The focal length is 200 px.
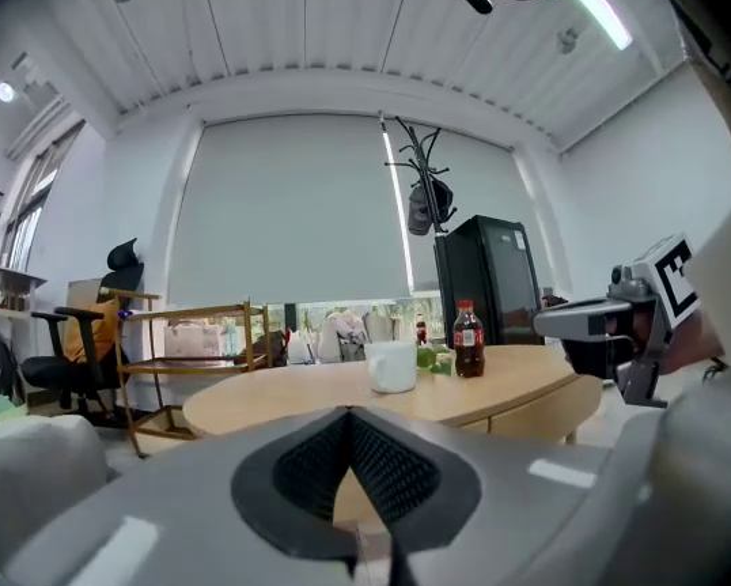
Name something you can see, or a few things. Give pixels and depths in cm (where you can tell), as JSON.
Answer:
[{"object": "strip light", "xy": [597, 11]}, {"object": "black office chair", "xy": [64, 365]}, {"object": "black coat stand", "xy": [428, 185], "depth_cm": 101.4}, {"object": "white panelled ceiling", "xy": [315, 30]}, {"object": "tall black cabinet", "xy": [489, 284], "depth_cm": 89.2}, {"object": "pale blind", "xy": [290, 207], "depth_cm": 142.1}]

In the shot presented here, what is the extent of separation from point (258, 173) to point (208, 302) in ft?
3.577

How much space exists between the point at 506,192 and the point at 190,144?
319.5cm

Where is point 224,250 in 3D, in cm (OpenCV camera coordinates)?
(-99.3, -31.5, 127.1)

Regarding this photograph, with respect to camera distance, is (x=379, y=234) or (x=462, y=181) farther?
(x=462, y=181)

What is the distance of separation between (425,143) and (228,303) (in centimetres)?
228.0

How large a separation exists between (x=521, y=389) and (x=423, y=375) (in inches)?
8.24

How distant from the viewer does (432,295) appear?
1.518 meters

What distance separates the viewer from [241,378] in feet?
1.633

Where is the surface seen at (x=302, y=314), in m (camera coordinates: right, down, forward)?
(-0.425, 0.144, 1.335)

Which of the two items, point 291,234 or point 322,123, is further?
point 322,123

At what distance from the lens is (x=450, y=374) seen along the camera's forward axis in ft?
1.379

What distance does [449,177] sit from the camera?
176.4cm

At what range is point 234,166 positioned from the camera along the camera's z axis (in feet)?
4.601

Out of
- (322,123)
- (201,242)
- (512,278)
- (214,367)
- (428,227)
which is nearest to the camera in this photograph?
(214,367)

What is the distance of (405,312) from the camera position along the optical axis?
1.458 m

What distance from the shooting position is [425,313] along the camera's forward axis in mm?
1483

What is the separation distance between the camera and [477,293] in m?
0.955
